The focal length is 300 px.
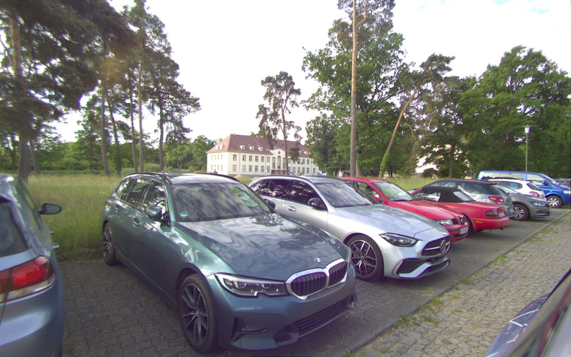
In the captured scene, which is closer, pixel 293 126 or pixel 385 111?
pixel 385 111

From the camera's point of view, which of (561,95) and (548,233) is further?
(561,95)

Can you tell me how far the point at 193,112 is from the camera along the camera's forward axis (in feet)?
152

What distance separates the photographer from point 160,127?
44.8 metres

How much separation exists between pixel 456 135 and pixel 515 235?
47.8m

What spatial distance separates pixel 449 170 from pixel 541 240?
204 ft

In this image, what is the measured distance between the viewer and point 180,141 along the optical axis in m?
46.1

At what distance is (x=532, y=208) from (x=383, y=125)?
43.7 metres

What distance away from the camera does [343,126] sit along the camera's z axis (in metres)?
52.2

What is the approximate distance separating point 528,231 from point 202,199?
30.0ft

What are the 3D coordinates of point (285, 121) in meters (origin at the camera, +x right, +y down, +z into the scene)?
(0.65, -10.35, 59.36)

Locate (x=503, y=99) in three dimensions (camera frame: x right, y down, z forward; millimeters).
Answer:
(41250, -13449, 54884)

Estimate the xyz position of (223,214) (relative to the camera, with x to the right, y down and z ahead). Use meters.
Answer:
(-0.94, 0.61, 4.80)

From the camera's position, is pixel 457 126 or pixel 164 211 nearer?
pixel 164 211

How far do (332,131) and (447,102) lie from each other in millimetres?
26813

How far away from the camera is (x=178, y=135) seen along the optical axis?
49235mm

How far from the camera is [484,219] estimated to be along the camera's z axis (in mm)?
7356

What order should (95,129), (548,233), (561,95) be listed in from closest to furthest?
(548,233), (95,129), (561,95)

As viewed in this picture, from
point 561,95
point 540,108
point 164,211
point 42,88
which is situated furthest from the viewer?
point 561,95

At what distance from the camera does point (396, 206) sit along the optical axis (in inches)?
216

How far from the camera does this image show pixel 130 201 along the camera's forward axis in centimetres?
434

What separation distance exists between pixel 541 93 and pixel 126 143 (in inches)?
2996

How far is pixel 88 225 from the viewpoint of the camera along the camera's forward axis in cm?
533
